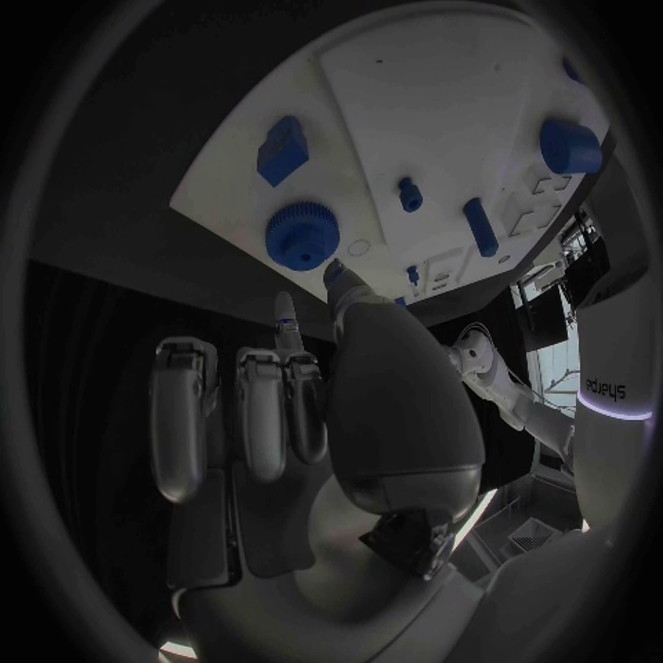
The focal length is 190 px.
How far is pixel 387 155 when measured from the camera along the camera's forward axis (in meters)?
0.080

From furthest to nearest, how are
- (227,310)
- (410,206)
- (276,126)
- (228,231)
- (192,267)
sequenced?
(227,310) > (192,267) > (228,231) > (410,206) > (276,126)

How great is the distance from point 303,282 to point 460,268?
242 millimetres

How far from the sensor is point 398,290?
29.8 centimetres

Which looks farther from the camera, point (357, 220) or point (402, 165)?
point (357, 220)

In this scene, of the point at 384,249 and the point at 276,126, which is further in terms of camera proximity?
the point at 384,249

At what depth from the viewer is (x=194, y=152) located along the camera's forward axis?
0.070 meters

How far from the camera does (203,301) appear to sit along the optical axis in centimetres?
22.1

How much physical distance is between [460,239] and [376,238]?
4.57 inches

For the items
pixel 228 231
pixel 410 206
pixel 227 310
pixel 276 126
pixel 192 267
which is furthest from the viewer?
pixel 227 310

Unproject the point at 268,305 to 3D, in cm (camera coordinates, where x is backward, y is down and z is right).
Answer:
(-27.8, -3.0, -9.2)

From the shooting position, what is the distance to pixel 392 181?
0.316 ft

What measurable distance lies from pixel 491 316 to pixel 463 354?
1243mm

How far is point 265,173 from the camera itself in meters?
0.069

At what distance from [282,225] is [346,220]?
2.07 inches

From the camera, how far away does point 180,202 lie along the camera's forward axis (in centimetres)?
8.8

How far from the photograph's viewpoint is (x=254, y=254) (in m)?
0.156

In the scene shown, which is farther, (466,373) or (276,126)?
(466,373)

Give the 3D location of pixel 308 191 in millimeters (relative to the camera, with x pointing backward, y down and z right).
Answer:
(-110, -74, -13)

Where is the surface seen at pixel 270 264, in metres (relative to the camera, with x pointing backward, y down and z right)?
(-0.175, -0.053, -0.058)

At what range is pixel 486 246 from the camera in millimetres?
103

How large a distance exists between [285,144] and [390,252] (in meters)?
0.156

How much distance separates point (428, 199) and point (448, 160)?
3.0cm
